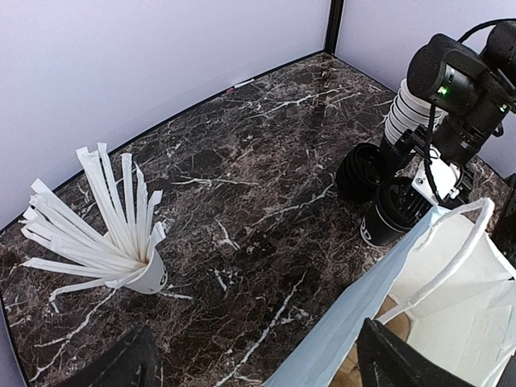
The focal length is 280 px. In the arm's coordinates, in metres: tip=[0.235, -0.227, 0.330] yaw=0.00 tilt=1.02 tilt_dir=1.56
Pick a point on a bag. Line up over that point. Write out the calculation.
Bag: at (473, 300)
Going straight down, the gripper lands at: (254, 356)
Gap right in the picture: about 0.224 m
Gap up in the picture: about 0.019 m
Picture right, in the arm's axes = (cos(yaw), sin(yaw)) = (cos(0.00), sin(0.00)) = (1.000, 0.000)
Picture up, in the arm's axes = (-sin(yaw), cos(yaw)) = (0.000, 1.000)
Move = gap right * picture right + gap up * picture up = 0.224 * (1.000, 0.000) + 0.019 * (0.000, 1.000) = (0.224, 0.019) m
Goal = tip + move = (0.235, -0.227) + (0.224, 0.019) = (0.459, -0.208) m
Distance to move = sqrt(0.224^2 + 0.019^2) = 0.225 m
Lined up before moving (within 0.02 m)? 0.225 >= 0.02, so no
